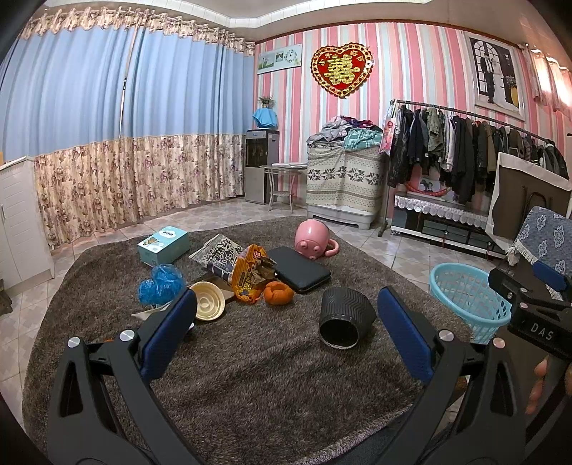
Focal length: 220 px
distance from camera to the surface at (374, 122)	2.19 m
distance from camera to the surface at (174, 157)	2.30 m
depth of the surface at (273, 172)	2.85 m
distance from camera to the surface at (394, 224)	2.05 m
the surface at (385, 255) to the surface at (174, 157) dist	2.45 m
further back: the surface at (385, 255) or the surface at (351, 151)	the surface at (351, 151)
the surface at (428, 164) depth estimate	1.73 m
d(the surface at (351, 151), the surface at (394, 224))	0.84 m
